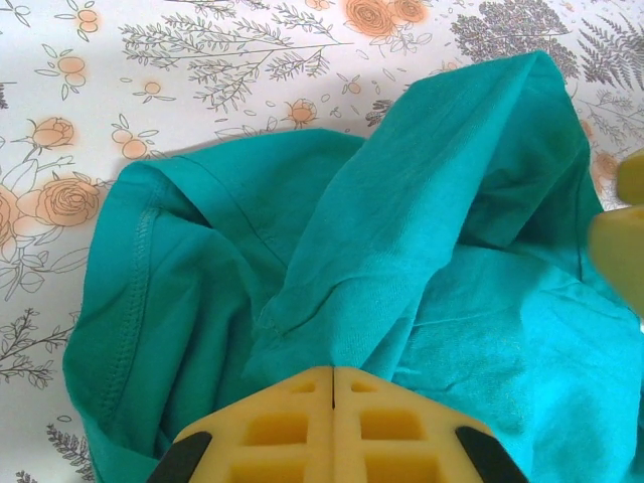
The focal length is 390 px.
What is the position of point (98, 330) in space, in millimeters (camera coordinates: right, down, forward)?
(-86, 33, 147)

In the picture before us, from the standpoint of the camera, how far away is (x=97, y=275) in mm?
151

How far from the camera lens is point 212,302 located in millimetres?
162

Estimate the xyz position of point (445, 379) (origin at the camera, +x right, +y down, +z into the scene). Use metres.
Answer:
(0.038, 0.044, 0.123)

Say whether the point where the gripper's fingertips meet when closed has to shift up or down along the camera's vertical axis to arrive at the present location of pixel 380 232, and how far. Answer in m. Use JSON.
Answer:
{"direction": "up", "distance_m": 0.037}

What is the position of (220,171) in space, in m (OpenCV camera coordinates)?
(-0.052, -0.035, 0.194)

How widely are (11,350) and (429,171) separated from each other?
18.5 cm

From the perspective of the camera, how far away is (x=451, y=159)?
0.112m

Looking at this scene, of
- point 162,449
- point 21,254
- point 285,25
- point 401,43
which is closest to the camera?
point 162,449

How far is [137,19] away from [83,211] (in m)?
0.130

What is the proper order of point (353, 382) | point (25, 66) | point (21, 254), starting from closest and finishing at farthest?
point (353, 382), point (21, 254), point (25, 66)

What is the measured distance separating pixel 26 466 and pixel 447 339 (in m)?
0.172

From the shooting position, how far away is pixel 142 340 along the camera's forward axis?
148 mm

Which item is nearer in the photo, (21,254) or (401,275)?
(401,275)

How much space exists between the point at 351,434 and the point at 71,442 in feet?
0.518

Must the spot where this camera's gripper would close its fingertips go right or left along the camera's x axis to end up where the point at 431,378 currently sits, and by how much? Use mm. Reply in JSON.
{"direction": "right", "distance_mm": 31}

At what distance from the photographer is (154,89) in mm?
227

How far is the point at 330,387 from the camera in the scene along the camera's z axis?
3.12 inches

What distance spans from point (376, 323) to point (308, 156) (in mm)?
132

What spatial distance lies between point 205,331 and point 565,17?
46.4 cm

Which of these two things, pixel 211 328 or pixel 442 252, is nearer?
pixel 442 252

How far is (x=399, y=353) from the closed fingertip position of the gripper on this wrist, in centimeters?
2.7

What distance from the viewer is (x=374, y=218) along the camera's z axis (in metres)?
0.112

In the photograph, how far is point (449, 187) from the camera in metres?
0.111

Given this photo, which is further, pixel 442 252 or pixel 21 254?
pixel 21 254

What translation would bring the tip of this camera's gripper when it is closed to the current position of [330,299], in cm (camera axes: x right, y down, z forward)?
(0.0, -1.9, 1.0)

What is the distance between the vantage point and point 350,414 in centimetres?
6.9
